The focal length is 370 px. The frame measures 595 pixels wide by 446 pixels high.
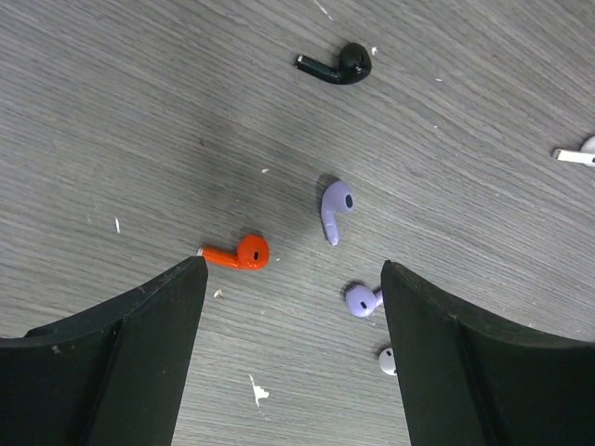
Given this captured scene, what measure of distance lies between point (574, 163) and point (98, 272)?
26.1 centimetres

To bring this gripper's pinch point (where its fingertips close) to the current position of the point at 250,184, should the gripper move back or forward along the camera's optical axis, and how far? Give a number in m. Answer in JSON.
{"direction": "forward", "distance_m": 0.018}

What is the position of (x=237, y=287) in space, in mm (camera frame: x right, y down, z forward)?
(-30, 31, 182)

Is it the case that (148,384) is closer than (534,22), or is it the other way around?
(148,384)

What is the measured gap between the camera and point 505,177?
200mm

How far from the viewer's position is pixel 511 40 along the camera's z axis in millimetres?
176

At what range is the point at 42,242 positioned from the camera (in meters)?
0.154

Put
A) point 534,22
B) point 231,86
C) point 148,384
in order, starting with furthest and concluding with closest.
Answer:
point 534,22, point 231,86, point 148,384

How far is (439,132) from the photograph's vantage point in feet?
0.598

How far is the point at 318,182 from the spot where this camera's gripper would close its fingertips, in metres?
0.047

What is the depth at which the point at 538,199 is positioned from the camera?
8.30 inches

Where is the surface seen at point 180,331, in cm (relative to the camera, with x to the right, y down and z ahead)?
(-3.8, 3.5, 11.8)

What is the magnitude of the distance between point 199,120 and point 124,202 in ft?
0.158

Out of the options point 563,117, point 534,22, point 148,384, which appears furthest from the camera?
point 563,117

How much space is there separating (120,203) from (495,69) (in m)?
0.189

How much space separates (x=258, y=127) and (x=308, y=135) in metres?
0.023

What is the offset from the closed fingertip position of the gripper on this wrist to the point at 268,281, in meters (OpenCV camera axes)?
(-0.013, 0.012, 0.036)

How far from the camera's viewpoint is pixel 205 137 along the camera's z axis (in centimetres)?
15.7

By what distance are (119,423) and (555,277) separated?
0.847ft

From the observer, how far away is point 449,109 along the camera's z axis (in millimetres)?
180

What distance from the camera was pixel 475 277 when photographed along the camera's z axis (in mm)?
218

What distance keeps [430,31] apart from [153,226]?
15.4 cm

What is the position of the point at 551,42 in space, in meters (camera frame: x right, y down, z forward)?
(0.128, -0.092, 0.182)

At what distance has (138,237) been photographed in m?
0.163

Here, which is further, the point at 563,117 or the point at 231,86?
the point at 563,117

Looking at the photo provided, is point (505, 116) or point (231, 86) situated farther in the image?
point (505, 116)

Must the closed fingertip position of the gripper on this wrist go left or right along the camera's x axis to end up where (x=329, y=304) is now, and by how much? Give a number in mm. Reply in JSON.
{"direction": "right", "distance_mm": 20}
